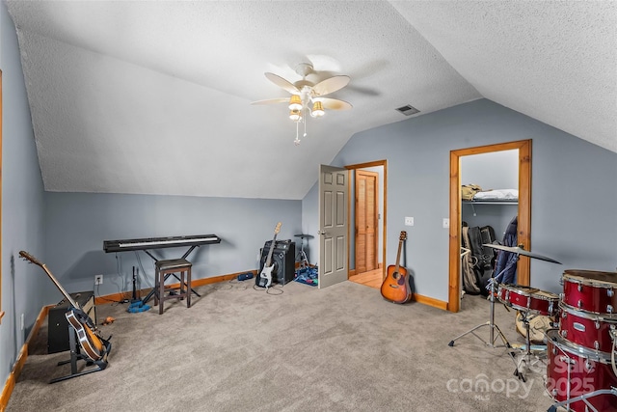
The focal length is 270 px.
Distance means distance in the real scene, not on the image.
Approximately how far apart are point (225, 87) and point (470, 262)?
4.17 meters

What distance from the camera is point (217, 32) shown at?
198 centimetres

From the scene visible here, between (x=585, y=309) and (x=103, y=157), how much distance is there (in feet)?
15.0

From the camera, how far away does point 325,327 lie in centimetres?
290

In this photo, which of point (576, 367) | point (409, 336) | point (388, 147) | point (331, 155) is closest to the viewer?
point (576, 367)

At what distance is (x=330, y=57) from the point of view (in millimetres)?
2285

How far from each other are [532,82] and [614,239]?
1.80 metres

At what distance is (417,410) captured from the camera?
5.69ft

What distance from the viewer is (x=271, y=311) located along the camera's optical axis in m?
3.34

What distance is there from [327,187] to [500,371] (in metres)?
3.04

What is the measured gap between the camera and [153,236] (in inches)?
156

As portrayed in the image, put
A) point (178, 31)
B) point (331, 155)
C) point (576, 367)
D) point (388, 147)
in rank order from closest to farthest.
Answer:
point (576, 367) < point (178, 31) < point (388, 147) < point (331, 155)

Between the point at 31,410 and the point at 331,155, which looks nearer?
the point at 31,410

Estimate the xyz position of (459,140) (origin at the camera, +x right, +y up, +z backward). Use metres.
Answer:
(1.89, 0.82, -3.40)

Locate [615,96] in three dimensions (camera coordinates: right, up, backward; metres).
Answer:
(1.55, 0.56, -1.37)

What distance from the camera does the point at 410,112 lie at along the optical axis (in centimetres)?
365

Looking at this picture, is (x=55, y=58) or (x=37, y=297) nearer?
(x=55, y=58)

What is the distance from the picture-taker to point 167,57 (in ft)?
7.80

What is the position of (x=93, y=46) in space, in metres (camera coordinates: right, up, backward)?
(-1.81, 1.33, -2.27)

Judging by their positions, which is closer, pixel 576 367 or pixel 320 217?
pixel 576 367

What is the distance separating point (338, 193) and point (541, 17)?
11.9ft

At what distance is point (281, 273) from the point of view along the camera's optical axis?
4.53 m

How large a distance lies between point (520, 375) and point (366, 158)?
3.27m
